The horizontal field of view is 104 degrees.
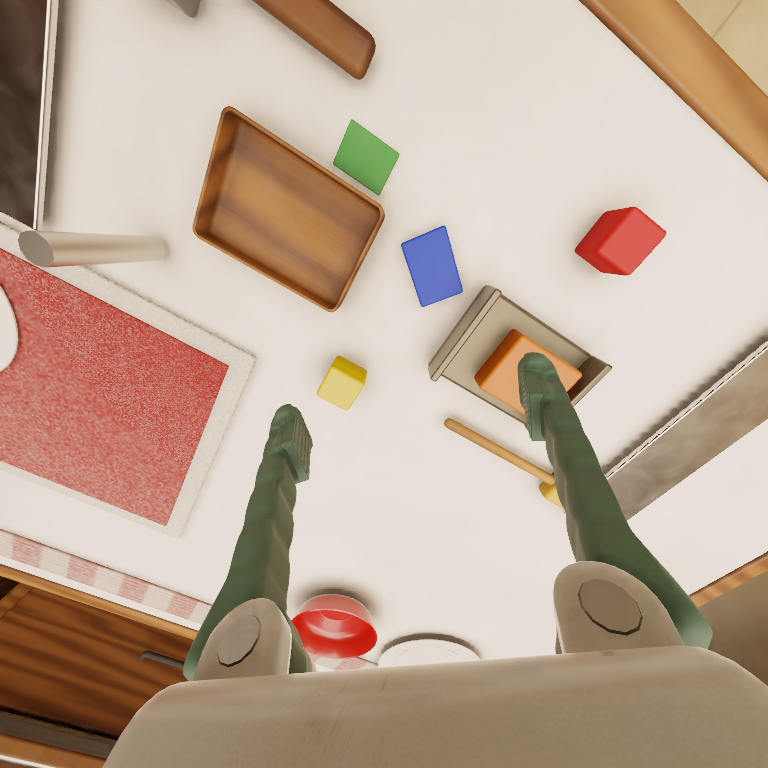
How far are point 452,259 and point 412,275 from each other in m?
0.050

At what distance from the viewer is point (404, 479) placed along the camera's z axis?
0.511m

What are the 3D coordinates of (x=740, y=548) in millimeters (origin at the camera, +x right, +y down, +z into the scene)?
(655, 302, 545)

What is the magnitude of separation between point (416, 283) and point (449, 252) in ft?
0.167

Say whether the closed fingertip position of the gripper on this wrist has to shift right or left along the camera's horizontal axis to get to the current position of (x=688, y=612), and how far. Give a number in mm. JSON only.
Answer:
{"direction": "right", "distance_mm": 41}

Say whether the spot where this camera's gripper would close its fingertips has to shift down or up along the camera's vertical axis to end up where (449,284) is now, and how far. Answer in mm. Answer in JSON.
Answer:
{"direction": "up", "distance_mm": 133}

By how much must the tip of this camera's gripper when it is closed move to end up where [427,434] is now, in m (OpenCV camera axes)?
(0.055, 0.069, 0.294)

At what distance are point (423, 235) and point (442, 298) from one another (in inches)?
2.98

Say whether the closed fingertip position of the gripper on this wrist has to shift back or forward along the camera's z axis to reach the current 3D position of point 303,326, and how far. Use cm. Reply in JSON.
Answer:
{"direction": "forward", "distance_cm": 23.0}

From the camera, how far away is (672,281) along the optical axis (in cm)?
36.2

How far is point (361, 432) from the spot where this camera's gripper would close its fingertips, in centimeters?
31.0

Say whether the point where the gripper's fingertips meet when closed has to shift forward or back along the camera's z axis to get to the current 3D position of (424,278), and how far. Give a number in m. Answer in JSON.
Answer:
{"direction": "forward", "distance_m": 0.186}

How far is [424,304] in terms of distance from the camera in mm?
374

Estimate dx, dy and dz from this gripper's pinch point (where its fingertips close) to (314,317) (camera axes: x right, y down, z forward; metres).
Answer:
(-0.107, -0.101, 0.224)

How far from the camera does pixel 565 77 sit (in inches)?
11.40

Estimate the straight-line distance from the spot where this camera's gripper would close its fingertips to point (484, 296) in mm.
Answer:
228

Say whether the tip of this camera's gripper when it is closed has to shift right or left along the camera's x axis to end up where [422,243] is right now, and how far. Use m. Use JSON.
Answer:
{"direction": "right", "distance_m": 0.031}

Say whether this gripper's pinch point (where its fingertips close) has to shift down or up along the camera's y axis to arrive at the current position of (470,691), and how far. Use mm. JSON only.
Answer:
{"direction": "down", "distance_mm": 32}

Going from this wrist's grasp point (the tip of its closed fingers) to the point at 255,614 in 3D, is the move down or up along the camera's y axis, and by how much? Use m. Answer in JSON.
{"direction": "down", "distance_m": 0.043}

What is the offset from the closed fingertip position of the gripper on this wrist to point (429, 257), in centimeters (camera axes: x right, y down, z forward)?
(4.0, -16.1, 17.6)
